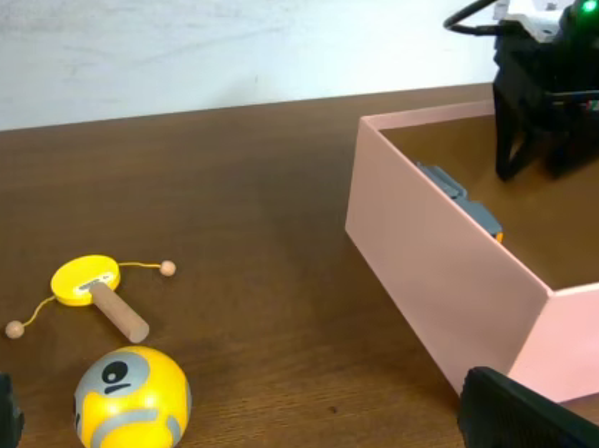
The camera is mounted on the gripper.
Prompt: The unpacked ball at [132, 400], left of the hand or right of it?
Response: Left

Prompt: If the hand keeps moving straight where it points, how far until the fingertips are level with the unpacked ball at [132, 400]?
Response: 3.3in

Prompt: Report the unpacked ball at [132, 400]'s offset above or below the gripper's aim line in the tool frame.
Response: Down 3.5in

